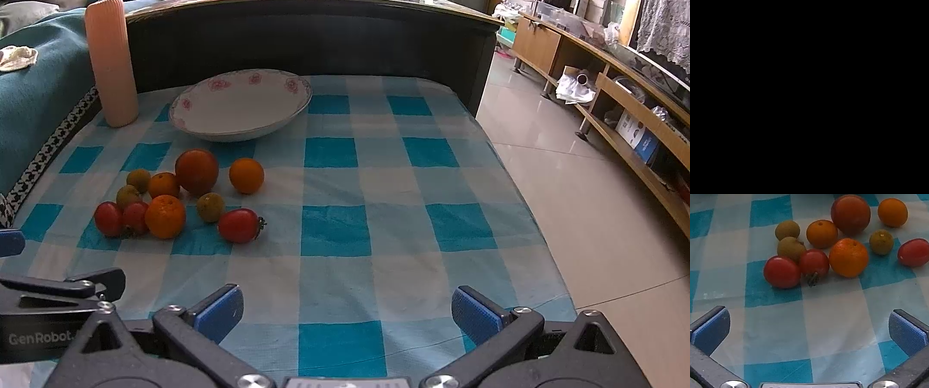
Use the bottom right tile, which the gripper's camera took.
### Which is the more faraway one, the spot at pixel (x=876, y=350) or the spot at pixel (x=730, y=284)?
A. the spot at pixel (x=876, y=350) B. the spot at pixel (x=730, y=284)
B

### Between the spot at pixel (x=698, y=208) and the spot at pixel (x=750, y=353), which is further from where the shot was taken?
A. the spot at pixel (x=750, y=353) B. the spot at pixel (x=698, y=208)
B

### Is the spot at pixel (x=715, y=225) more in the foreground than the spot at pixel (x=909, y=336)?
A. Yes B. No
B

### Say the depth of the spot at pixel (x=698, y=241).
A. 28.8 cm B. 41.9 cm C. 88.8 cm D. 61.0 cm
A

